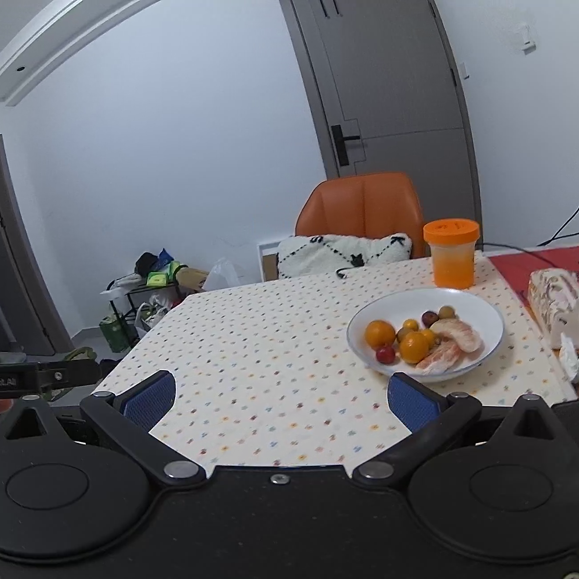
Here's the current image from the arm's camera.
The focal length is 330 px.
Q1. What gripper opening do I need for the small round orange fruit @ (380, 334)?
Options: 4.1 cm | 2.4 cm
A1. 4.1 cm

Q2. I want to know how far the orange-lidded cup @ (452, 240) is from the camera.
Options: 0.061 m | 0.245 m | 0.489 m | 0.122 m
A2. 0.489 m

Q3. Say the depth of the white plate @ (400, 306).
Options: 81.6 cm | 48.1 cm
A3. 48.1 cm

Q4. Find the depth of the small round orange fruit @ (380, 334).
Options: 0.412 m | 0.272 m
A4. 0.412 m

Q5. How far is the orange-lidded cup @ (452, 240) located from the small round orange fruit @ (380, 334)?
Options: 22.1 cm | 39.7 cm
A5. 22.1 cm

